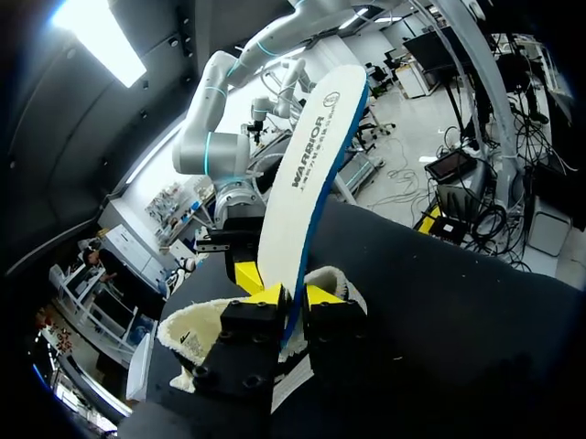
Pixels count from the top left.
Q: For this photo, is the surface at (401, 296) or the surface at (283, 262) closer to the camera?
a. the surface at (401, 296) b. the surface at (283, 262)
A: b.
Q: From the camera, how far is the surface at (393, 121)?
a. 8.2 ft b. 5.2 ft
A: a.
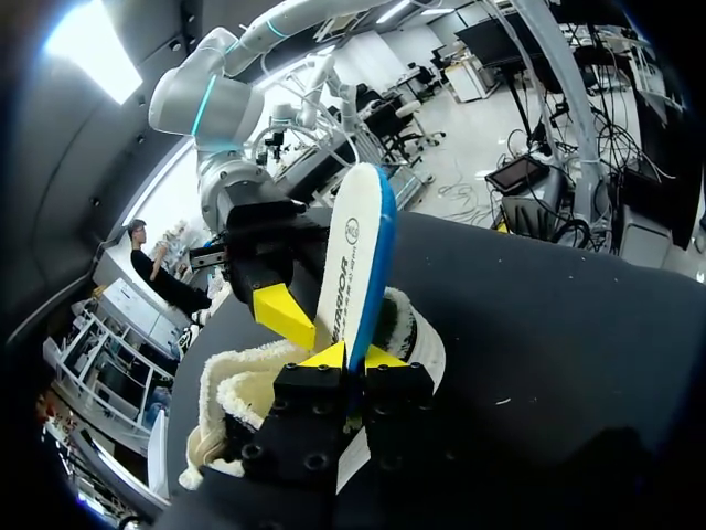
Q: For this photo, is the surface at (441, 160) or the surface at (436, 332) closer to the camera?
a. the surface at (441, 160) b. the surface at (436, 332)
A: b.
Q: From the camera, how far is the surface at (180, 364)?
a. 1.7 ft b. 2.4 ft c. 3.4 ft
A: a.
